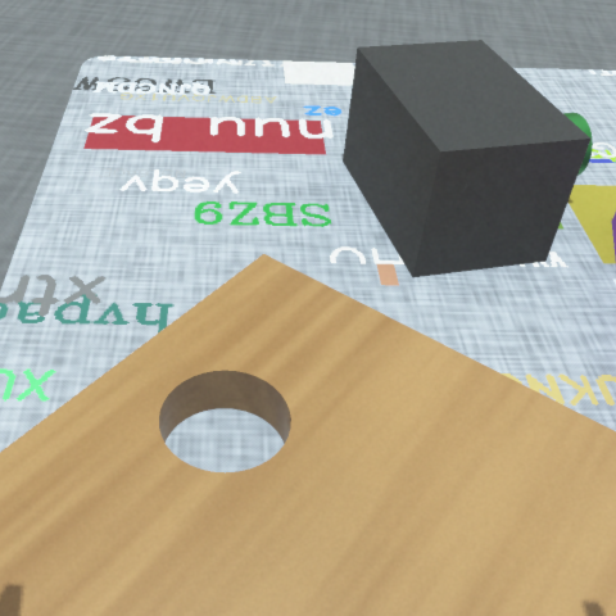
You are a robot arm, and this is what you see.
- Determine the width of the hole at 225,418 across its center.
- 1.2 inches
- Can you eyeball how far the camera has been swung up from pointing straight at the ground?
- 49°
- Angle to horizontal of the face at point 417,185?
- 90°
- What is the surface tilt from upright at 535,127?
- 90°
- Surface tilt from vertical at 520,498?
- 90°
